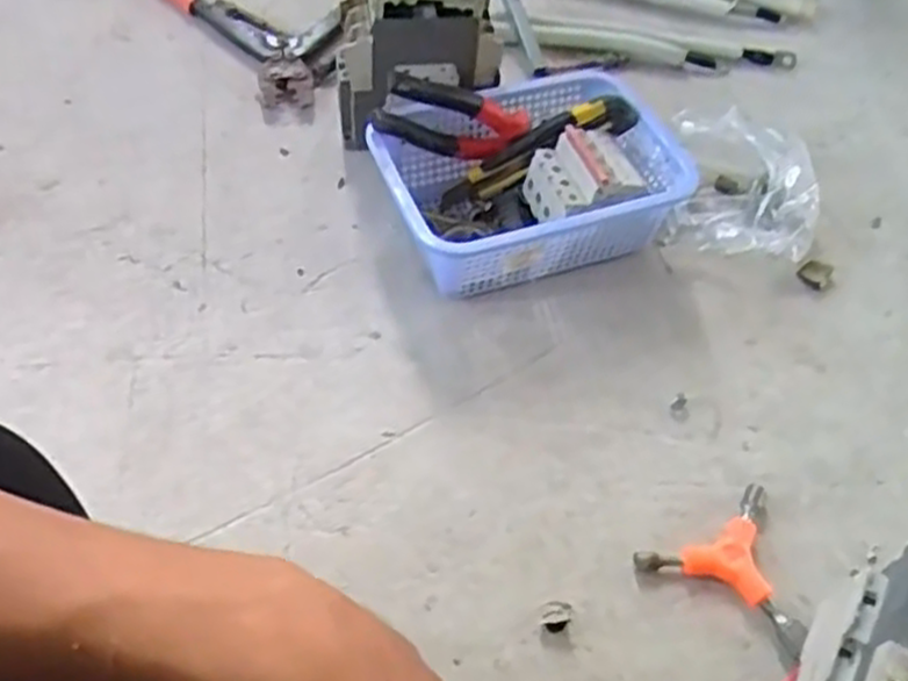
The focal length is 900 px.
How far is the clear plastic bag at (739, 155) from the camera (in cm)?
76.6
